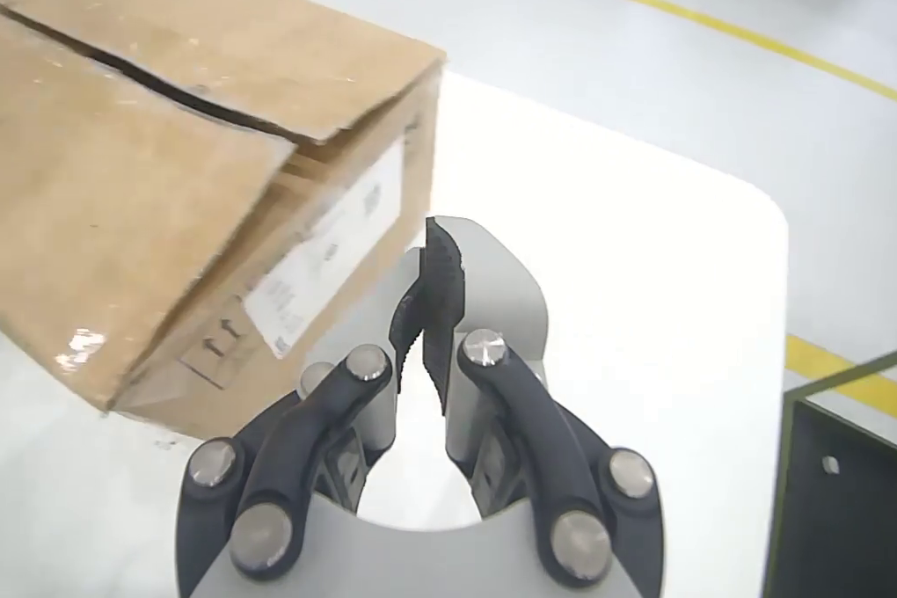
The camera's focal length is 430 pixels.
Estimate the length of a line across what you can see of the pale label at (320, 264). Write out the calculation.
True size ≈ 12.5 cm
Endpoints: (258, 333), (401, 177)
Apparent size = √((401 − 258)² + (333 − 177)²) = 212 px
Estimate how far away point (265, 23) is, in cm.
24.5
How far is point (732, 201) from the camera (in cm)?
41.0
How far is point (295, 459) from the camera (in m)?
0.067
